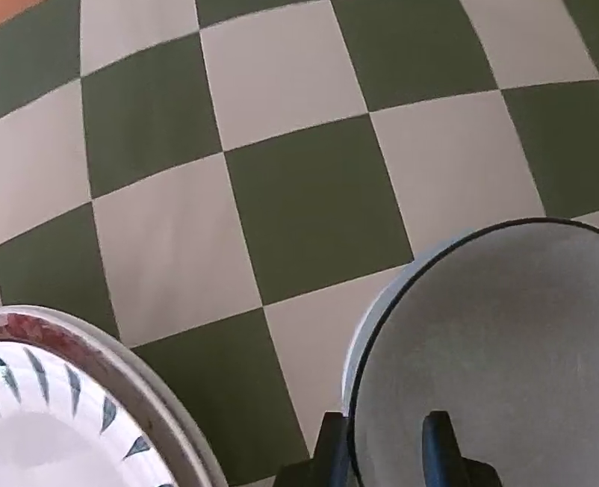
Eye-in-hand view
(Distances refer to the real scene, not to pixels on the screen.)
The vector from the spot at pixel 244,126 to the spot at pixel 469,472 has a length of 19.2 cm.
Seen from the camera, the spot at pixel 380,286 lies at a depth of 21.5 cm.
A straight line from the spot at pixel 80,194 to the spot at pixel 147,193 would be 4.2 cm long.
